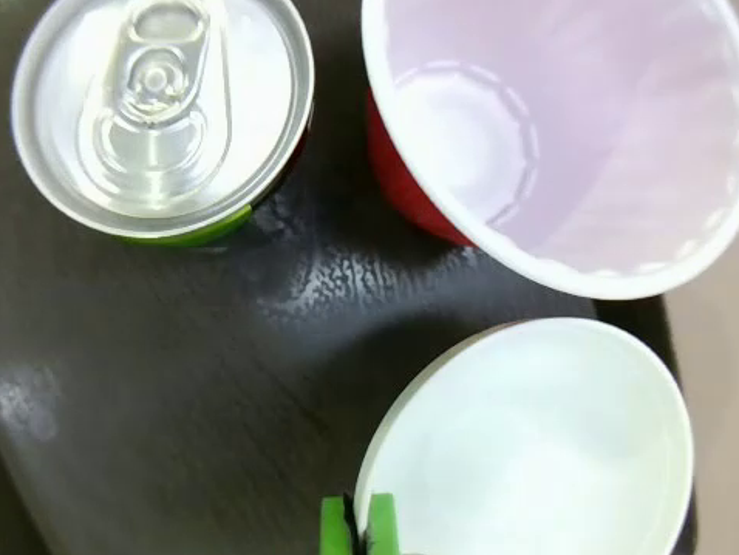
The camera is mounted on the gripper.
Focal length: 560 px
**Give the depth of the bowl @ (x=532, y=464) relative to the camera. I need it in mm. No need to be exact. Digits only.**
159

**Give me the depth of the surface at (x=657, y=330). I need it in mm. No need to be exact. Digits only.**
228

**From where this photo was taken, how far away is the surface at (x=531, y=345)? I need it in mm. No need to be exact. Digits only.**
147

**I'm wondering how far the bowl @ (x=532, y=464) is from the surface at (x=153, y=323). I need it in mm. No need to be exact. Digits only.**
135

**Find which of the surface at (x=484, y=419) and the surface at (x=153, y=323) lies farther from the camera.**
surface at (x=153, y=323)

**From where this photo was taken, how far away is the surface at (x=374, y=221)? I need it in mm. No need to be exact. Digits only.**
211

**From where this photo was taken, how far away is the surface at (x=309, y=308)? I need it in mm. No need to be exact. Digits only.**
202

